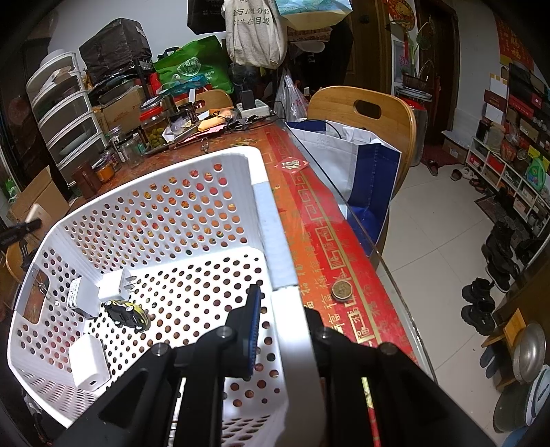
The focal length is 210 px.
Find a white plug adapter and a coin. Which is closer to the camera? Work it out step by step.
White plug adapter: pixel (113, 285), depth ≈ 22.5 cm
Coin: pixel (341, 291), depth ≈ 20.2 cm
Comparison: 20.2 < 22.5
Answer: coin
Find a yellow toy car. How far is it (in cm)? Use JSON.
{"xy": [128, 313], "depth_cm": 17.9}
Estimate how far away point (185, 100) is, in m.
0.890
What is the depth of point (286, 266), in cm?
8.4
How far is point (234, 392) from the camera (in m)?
0.141
